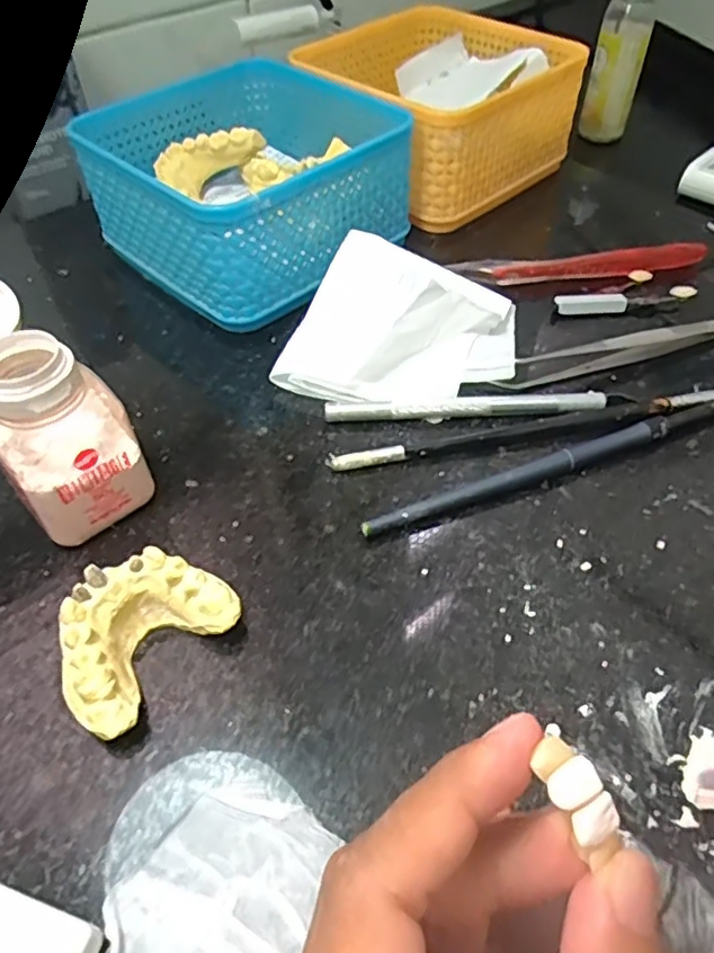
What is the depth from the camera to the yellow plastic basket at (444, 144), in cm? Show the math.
Edge pixels: (288, 59), (588, 59)
Real size parallel to the image plane ≈ 17.9 cm
Size in the image = 588 - 288 = 300 px
Focal length ≈ 670 px
Depth = focal length × real size / size in the image = 670 × 17.9 / 300 = 40.0 cm
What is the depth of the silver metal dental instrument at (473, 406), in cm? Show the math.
Edge pixels: (324, 414), (623, 398)
Real size parallel to the image plane ≈ 12.4 cm
Size in the image = √((623 - 324)² + (414 - 398)²) = 299 px
Depth = focal length × real size / size in the image = 670 × 12.4 / 299 = 27.8 cm
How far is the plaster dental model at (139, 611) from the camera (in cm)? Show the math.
Edge pixels: (76, 721), (220, 578)
Real size parallel to the image plane ≈ 6.2 cm
Size in the image = √((220 - 76)² + (721 - 578)²) = 203 px
Depth = focal length × real size / size in the image = 670 × 6.2 / 203 = 20.5 cm
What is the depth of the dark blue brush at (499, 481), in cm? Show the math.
Edge pixels: (362, 534), (669, 425)
Real size parallel to the image plane ≈ 12.3 cm
Size in the image = √((669 - 362)² + (534 - 425)²) = 326 px
Depth = focal length × real size / size in the image = 670 × 12.3 / 326 = 25.3 cm
